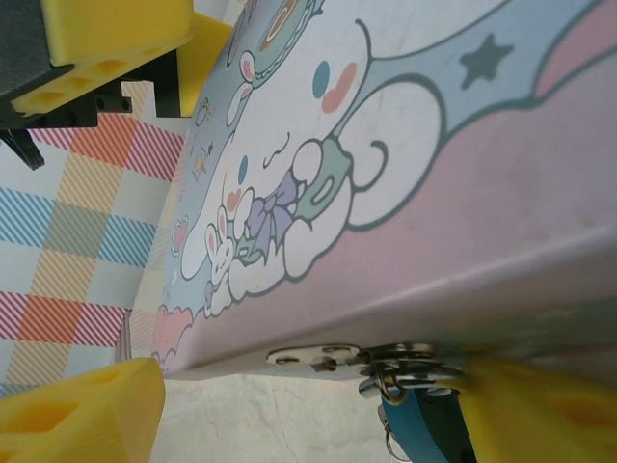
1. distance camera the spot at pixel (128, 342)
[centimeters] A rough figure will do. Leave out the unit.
62
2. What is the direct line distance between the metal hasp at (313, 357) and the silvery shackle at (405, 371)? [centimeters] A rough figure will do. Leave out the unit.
2
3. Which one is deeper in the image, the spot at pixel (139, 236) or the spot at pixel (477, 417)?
spot at pixel (139, 236)
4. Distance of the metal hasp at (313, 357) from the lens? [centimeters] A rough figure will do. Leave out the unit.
7
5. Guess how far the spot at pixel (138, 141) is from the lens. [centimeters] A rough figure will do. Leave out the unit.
67
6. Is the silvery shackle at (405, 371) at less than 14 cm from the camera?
Yes.
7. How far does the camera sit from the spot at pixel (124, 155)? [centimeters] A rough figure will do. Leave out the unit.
67
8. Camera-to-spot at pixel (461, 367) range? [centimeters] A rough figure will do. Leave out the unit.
9
